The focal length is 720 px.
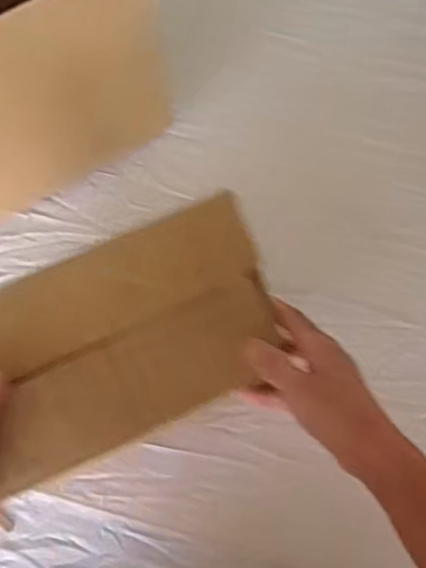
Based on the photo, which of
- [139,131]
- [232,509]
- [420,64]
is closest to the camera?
[232,509]

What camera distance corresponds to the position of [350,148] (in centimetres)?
74.7

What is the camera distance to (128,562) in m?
0.620

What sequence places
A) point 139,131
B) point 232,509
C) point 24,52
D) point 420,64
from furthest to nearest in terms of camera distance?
point 420,64 → point 139,131 → point 232,509 → point 24,52

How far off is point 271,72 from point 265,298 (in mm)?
360

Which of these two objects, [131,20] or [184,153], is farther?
[184,153]

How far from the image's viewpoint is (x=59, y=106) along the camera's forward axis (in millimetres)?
631

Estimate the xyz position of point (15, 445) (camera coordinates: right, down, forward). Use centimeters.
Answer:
(-13.4, 10.8, 47.9)

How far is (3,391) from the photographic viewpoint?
0.474m

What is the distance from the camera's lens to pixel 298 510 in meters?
0.634

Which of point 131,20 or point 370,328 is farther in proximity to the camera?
point 370,328

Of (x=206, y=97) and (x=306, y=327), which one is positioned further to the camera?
(x=206, y=97)

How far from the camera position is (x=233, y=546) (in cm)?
63.0

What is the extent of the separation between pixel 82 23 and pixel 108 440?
33.0 cm

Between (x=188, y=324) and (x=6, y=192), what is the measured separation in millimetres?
294

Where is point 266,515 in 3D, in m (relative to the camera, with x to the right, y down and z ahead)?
(0.046, 0.204, 0.638)

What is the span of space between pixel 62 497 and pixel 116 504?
49 mm

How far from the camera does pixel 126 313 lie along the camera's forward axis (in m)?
0.499

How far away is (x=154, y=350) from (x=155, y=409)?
1.58 inches

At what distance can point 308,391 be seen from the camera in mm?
436

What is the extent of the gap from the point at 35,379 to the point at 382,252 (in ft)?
1.256

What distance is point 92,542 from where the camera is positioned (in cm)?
62.5

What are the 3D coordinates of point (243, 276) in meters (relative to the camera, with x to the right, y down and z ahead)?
(0.021, -0.005, 0.498)
